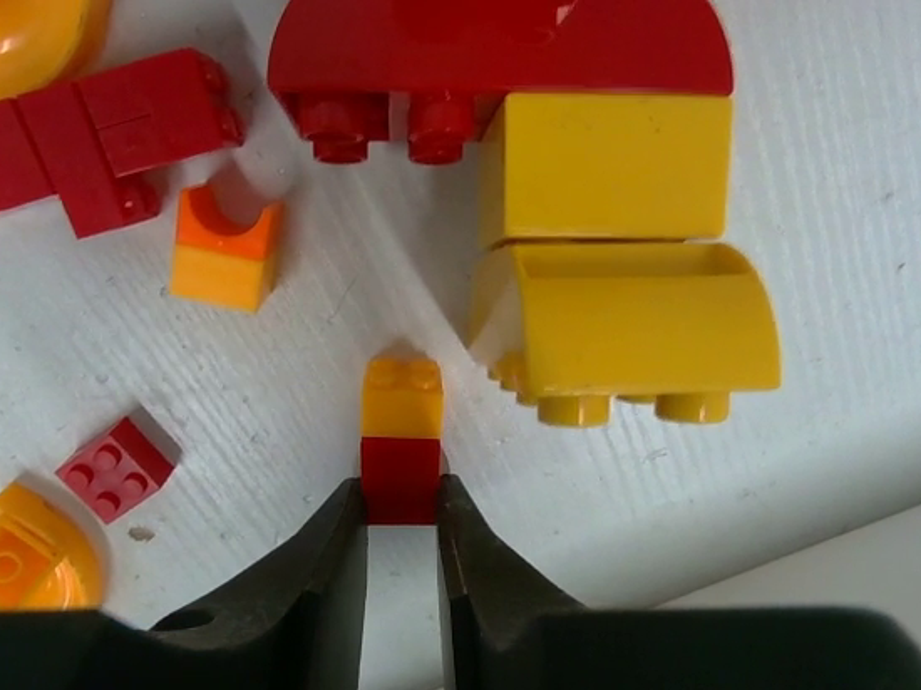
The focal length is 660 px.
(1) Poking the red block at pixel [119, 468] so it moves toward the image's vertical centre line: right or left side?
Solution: left
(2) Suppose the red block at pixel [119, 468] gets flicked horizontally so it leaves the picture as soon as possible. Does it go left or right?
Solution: left
